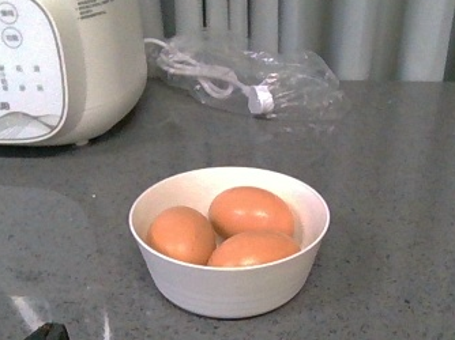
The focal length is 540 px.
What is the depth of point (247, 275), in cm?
28.2
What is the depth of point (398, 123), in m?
0.598
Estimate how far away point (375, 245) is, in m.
0.384
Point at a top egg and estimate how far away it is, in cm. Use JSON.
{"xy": [241, 210], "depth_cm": 34.8}
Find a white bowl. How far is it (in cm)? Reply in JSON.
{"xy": [226, 293], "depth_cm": 29.2}
